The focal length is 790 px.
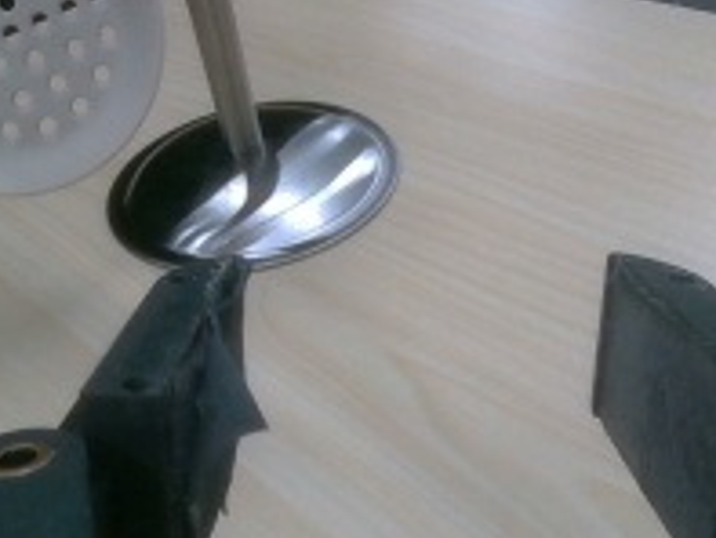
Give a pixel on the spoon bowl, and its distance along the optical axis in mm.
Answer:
(1, 5), 246 mm

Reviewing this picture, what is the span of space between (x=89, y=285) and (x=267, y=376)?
4.14 inches

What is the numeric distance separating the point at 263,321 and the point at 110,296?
0.239ft

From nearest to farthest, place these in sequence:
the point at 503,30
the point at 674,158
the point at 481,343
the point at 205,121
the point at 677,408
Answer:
1. the point at 677,408
2. the point at 481,343
3. the point at 674,158
4. the point at 205,121
5. the point at 503,30

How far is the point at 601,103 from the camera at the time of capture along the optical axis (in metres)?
0.418

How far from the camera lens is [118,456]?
6.8 centimetres

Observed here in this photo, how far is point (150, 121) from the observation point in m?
0.454

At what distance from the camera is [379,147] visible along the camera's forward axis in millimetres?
399

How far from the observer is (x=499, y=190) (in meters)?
0.369

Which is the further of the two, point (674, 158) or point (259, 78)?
point (259, 78)

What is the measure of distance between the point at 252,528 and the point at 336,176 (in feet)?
0.606

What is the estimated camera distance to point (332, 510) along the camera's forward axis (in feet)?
0.826

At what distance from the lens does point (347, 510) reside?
251mm

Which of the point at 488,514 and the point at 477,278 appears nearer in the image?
the point at 488,514

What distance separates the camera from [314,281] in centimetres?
33.5

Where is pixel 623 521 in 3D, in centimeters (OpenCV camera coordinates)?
(8.0, 7.6, 23.8)

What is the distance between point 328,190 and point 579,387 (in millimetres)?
155

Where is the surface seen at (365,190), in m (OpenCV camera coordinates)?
(0.003, -0.037, 0.373)
